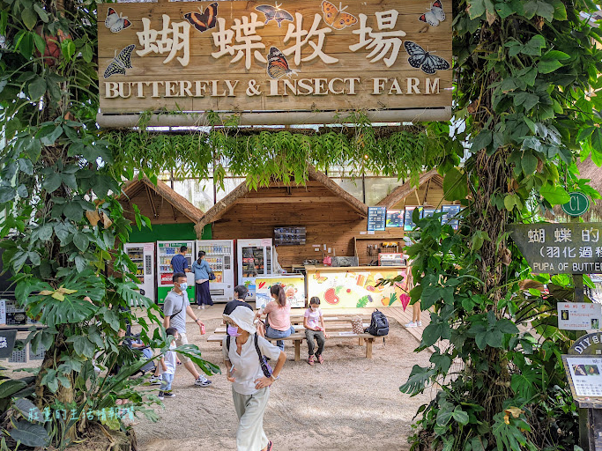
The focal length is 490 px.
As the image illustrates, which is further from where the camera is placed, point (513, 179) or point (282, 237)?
point (282, 237)

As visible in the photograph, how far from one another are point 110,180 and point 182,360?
354 centimetres

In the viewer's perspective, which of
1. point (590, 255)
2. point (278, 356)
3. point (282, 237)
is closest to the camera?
point (590, 255)

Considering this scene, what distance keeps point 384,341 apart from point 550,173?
591 cm

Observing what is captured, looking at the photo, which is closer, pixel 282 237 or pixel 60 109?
pixel 60 109

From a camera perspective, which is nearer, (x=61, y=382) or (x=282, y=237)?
(x=61, y=382)

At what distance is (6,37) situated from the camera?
350 cm

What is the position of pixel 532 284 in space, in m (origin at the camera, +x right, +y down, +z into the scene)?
(1.64, 0.41, 3.45)

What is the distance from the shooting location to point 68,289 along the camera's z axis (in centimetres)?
334

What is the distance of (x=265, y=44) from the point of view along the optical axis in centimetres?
362

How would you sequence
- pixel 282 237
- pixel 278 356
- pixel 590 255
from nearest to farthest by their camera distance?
pixel 590 255 < pixel 278 356 < pixel 282 237

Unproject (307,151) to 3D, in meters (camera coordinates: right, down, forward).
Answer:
(0.05, -0.57, 3.74)

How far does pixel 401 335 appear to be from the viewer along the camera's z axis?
9190 mm

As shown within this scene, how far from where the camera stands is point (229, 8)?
3609mm

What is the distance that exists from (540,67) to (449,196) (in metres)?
1.09

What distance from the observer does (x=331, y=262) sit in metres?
12.8

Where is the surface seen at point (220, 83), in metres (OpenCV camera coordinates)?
(-0.60, -1.06, 3.66)

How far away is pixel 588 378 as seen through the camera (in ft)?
9.74

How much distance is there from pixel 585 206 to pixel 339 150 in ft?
5.80

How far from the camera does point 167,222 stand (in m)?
12.9

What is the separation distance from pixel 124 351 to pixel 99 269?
768 millimetres

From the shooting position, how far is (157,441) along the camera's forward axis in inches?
183

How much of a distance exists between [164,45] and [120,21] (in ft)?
1.16
